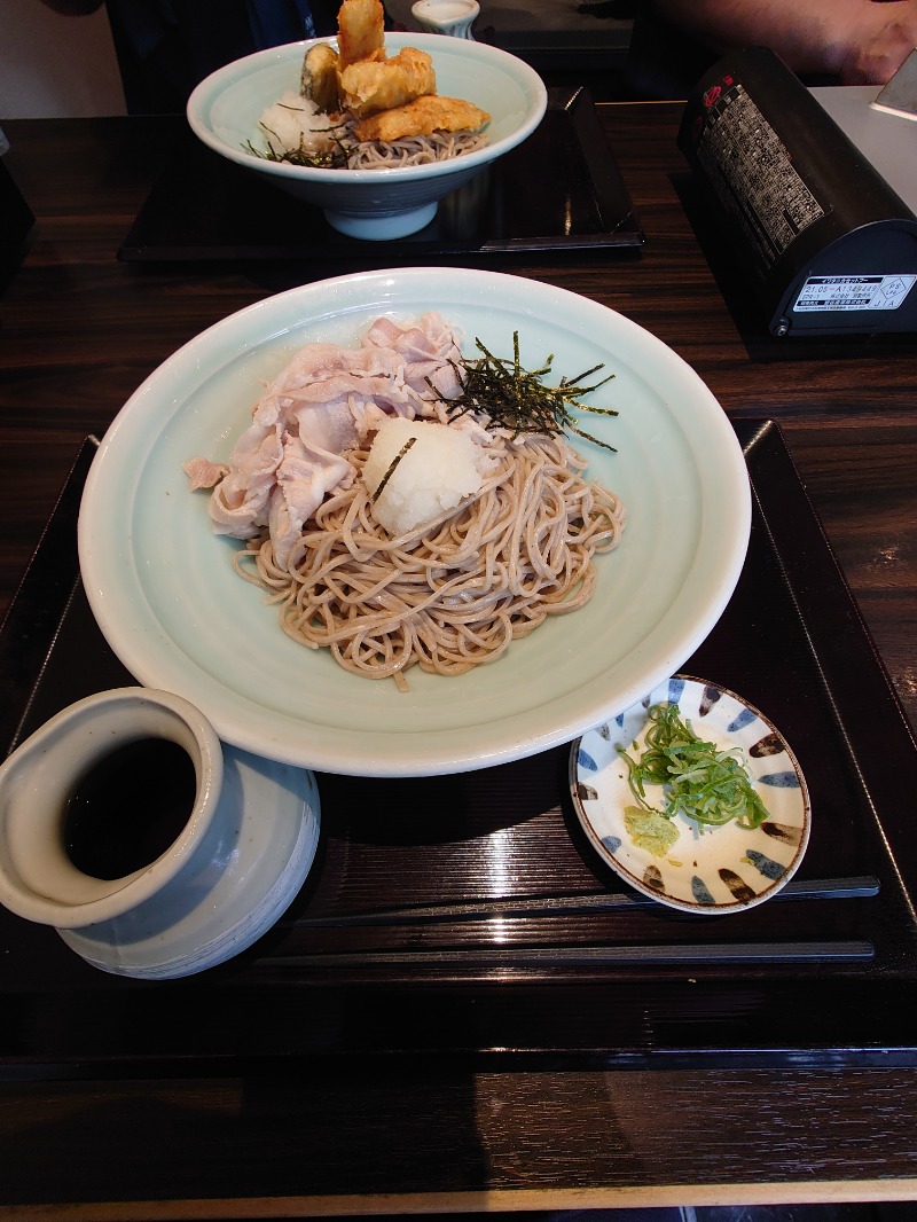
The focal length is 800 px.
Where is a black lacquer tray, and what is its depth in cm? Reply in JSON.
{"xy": [465, 220], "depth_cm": 54.2}
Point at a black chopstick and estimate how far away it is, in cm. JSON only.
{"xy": [564, 905], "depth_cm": 28.8}
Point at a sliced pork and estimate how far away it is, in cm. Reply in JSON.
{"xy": [323, 425], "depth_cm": 34.4}
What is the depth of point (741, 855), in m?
0.293
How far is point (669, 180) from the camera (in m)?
0.592
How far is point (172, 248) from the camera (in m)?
0.522
